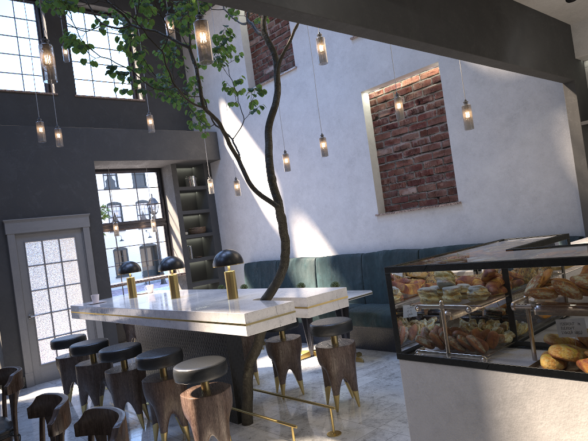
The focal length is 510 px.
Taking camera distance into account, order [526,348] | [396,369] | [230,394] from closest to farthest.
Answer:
[526,348], [230,394], [396,369]

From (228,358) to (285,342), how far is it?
2.14ft

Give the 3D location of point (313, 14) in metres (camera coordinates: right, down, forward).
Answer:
(0.09, -0.97, 2.33)

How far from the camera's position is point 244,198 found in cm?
864

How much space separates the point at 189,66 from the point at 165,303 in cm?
617

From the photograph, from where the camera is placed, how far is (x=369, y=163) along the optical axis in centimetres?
657

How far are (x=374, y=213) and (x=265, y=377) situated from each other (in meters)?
2.48

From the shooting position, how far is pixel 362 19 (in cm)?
256

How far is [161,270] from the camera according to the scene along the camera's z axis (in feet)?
16.2

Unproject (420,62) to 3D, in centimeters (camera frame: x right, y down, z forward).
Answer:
(145, -187, 588)

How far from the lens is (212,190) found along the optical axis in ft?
25.1

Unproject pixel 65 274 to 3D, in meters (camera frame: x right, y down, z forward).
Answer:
(-3.21, 0.69, 7.16)

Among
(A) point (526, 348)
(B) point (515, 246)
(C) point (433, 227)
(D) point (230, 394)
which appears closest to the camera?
(A) point (526, 348)

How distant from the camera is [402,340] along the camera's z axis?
8.01ft

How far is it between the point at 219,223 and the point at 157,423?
5447 millimetres

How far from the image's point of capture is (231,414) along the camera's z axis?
4.34 meters

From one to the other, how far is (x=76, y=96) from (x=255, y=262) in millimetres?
3961

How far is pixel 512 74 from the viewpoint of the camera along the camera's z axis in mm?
5103

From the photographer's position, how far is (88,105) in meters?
8.37

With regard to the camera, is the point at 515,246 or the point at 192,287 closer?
the point at 515,246

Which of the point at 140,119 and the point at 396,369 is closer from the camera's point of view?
the point at 396,369

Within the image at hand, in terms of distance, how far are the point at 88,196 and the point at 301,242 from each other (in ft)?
10.5

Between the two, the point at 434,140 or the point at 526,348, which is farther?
the point at 434,140
